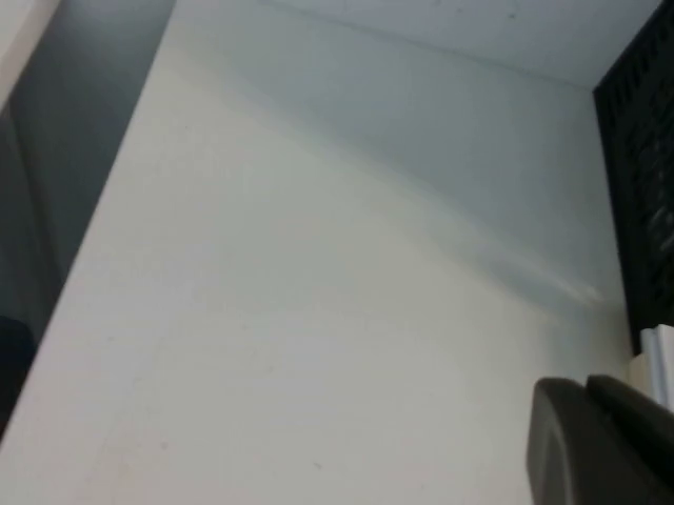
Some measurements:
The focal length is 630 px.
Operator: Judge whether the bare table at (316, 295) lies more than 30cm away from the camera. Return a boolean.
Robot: true
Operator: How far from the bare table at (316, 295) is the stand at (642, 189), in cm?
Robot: It's about 27.1cm.
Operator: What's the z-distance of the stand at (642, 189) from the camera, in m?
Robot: 0.489m, roughly.
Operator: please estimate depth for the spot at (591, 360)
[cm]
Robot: It's roughly 43.2cm from the lens.
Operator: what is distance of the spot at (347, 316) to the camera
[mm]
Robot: It's roughly 406mm from the lens.
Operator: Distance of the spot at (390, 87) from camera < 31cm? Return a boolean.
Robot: false
